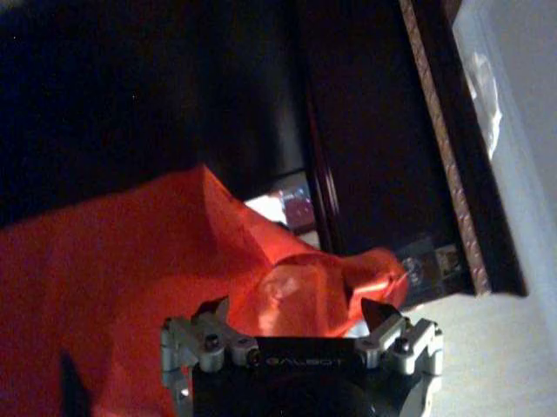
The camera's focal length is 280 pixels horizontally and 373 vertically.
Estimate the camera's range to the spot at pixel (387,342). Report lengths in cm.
14.0 cm
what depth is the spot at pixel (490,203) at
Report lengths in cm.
37.0 cm
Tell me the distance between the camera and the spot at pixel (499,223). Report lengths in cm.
36.6 cm
